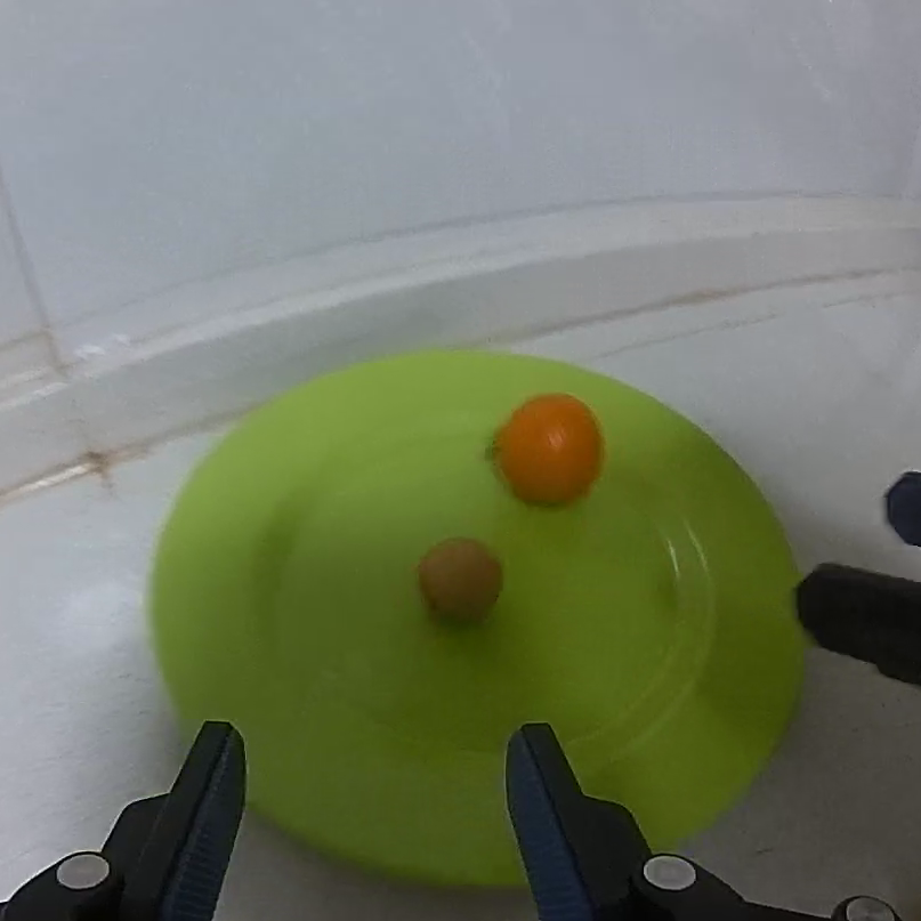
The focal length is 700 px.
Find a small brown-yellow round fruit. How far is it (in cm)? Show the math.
Position in the image: (462, 578)
Endpoints: (418, 580), (502, 580)
Apparent size = 502 − 418 = 84 px
Physical size ≈ 2.6 cm
Distance from the camera = focal length × physical size / apparent size = 700 × 2.6 / 84 = 21.7 cm
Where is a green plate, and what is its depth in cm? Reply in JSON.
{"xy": [640, 624], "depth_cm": 21.7}
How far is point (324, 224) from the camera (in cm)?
26.5
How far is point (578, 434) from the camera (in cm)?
22.9
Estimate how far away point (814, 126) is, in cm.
30.7
